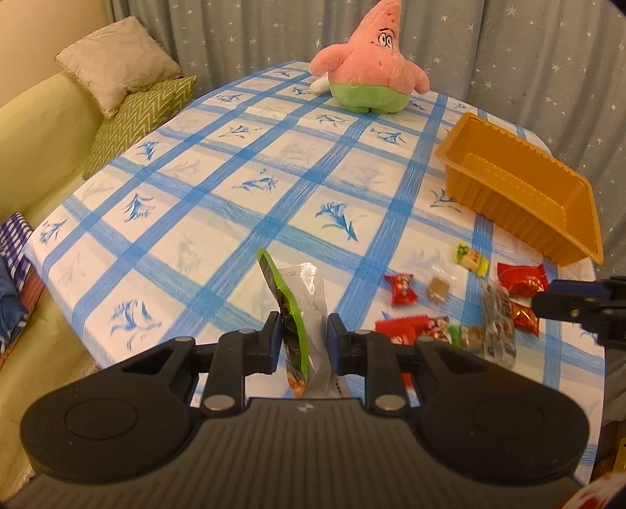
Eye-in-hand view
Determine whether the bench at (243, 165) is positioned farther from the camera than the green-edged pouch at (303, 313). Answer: Yes.
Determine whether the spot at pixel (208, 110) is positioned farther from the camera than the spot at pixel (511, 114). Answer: No.
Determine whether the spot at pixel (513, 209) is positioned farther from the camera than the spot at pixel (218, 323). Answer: Yes.
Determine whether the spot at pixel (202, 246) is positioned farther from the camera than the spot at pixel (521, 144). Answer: No.
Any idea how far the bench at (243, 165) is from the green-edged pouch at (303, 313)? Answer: Somewhere around 314 millimeters.
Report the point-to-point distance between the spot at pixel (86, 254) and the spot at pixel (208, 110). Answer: My estimate is 382 millimeters.
